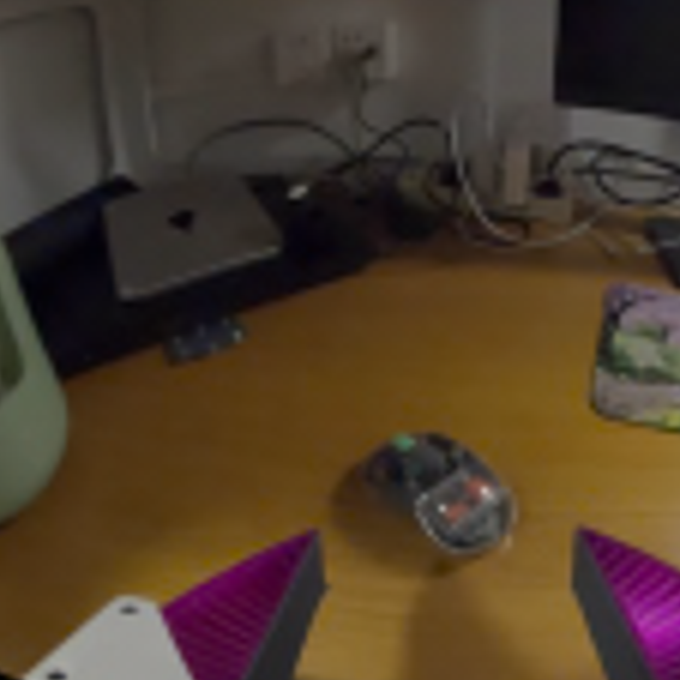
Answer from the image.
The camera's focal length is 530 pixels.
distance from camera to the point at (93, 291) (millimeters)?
Roughly 529 millimeters from the viewpoint.
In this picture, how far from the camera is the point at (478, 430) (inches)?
Roughly 14.0 inches from the viewpoint.
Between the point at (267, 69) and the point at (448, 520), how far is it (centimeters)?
About 71.2 centimeters, straight-line.
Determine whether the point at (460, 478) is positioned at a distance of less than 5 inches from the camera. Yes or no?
no
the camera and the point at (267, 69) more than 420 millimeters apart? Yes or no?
yes
